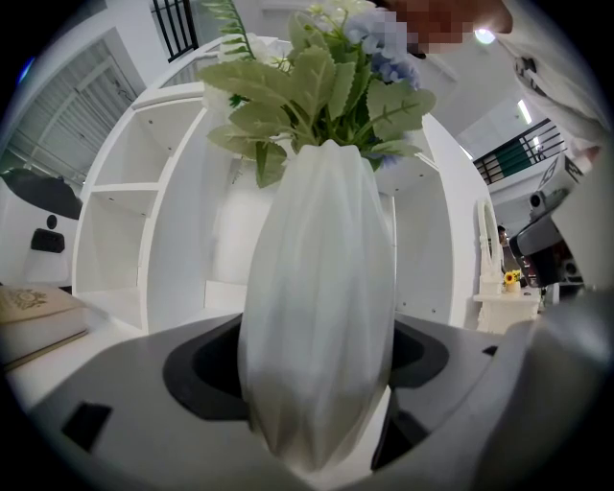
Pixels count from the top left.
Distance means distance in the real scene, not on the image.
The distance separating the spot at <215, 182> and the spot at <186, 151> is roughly 15.8 centimetres.
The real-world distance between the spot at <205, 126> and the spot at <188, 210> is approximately 18.5 centimetres.
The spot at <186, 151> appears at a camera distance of 18.9 centimetres.
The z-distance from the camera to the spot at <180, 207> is 21.7 centimetres.
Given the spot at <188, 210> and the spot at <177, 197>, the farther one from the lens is the spot at <188, 210>.
